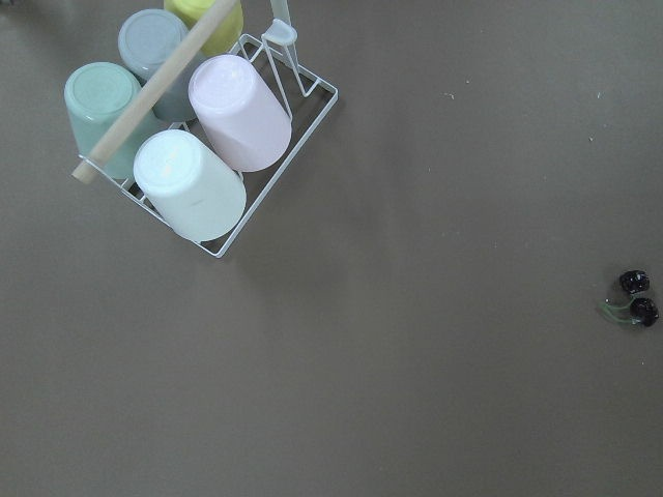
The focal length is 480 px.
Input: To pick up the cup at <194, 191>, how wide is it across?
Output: The width across the cup at <194, 191> works out to 64 millimeters.
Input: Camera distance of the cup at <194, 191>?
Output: The distance from the camera to the cup at <194, 191> is 369 millimeters.
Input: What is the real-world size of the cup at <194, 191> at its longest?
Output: The maximum extent of the cup at <194, 191> is roughly 100 millimeters.
